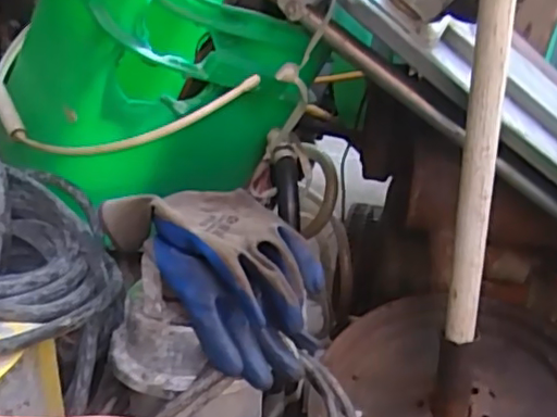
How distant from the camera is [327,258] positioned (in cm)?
115.0

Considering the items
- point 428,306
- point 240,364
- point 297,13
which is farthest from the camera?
point 428,306

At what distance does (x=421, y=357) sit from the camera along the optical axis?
2.695 ft

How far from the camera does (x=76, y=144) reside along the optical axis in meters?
0.688

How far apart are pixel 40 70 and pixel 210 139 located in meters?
0.249

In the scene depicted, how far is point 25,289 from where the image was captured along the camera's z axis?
574 mm

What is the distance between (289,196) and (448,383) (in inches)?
11.16

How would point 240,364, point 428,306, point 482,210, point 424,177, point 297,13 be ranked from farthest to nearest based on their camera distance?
point 428,306 > point 424,177 > point 297,13 > point 482,210 > point 240,364

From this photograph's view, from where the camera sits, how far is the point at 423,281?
2.831ft

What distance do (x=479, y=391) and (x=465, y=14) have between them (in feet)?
1.408

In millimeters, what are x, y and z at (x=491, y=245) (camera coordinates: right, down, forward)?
(264, 47, 796)

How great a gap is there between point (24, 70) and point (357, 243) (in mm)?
536

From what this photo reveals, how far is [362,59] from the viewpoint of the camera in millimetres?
683

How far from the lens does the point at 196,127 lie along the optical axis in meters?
0.697

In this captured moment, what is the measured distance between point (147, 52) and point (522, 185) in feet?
1.350

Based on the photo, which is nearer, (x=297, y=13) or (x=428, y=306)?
(x=297, y=13)

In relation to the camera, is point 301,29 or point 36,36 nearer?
point 301,29

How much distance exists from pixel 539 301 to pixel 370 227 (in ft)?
0.925

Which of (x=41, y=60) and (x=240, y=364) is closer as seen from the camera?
(x=240, y=364)

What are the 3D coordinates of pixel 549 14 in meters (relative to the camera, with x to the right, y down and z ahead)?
(0.475, -0.340, 1.119)

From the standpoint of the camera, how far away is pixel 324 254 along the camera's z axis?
1.149 metres

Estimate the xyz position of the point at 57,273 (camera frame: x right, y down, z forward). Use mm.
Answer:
(-203, 59, 603)

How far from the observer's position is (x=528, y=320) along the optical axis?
793 millimetres
